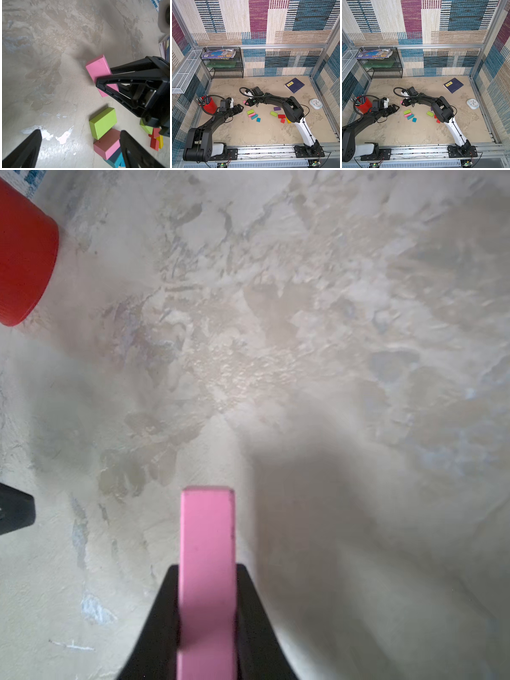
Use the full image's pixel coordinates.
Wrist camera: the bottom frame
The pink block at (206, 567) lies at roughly 77 millimetres from the camera.
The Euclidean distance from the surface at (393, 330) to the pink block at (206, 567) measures 99 millimetres.
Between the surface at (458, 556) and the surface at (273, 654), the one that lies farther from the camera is the surface at (458, 556).
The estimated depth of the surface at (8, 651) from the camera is 163 millimetres.
